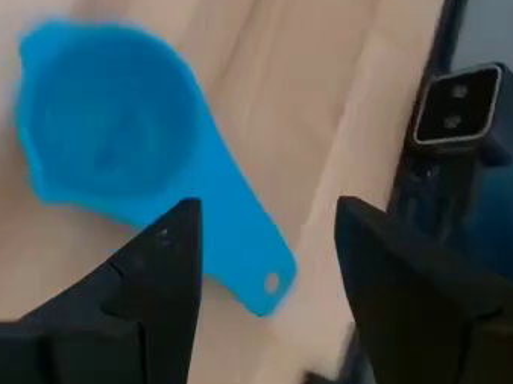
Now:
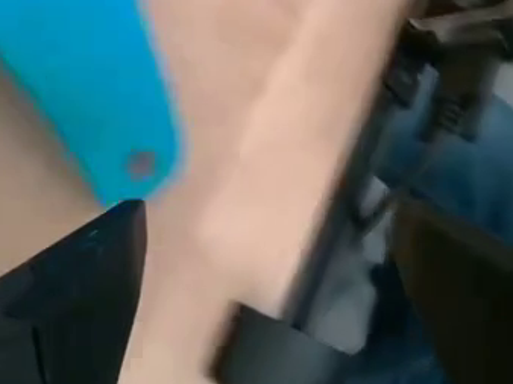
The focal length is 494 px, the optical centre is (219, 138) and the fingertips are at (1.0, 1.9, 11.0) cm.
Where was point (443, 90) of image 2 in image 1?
[444, 191]
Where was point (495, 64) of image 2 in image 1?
[481, 169]
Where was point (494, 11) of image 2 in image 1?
[472, 132]
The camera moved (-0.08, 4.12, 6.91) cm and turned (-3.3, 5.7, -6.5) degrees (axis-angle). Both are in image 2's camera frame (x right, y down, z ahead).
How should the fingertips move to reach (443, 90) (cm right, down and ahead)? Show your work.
In image 1: (444, 191)
Lens distortion: small
Without the rotation = (444, 191) rotated by (3.3, -5.7, 6.5) degrees = (381, 182)
Disparity in y = 182 − 90 = 92 px
Pixels from centre = 182 − 138 = 44 px
Depth = (focal length × move down − pixels from centre × move ahead) / disparity = (494 × 4.12 − 44 × 6.91) / 92 = (2035.28 − 304.04) / 92 = 1731.24 / 92 = 18.8 cm
Right of the camera = (x − centre x) × depth / focal length = (443 − 219) × 18.8 / 494 = 8.5 cm
Down from the camera = (y − centre y) × depth / focal length = (90 − 138) × 18.8 / 494 = -1.8 cm
From the fingertips = (right, down, depth) − fingertips = (8.5, -1.8, 18.8) − (1.0, 1.9, 11.0) = (7.5, -3.7, 7.8) cm
Is that point where the fingertips would close? no
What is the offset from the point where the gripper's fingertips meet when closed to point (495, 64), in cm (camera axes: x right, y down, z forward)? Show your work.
In image 1: (481, 169)
Lens distortion: small
Without the rotation = (481, 169) rotated by (3.3, -5.7, 6.5) degrees = (417, 165)
Disparity in y = 165 − 64 = 101 px
Pixels from centre = 165 − 138 = 27 px
Depth = (focal length × move down − pixels from centre × move ahead) / disparity = (494 × 4.12 − 27 × 6.91) / 101 = (2035.28 − 186.57) / 101 = 1848.71 / 101 = 18.3 cm
Right of the camera = (x − centre x) × depth / focal length = (495 − 219) × 18.3 / 494 = 10.2 cm
Down from the camera = (y − centre y) × depth / focal length = (64 − 138) × 18.3 / 494 = -2.7 cm
From the fingertips = (right, down, depth) − fingertips = (10.2, -2.7, 18.3) − (1.0, 1.9, 11.0) = (9.2, -4.6, 7.3) cm
Is that point where the fingertips would close? no
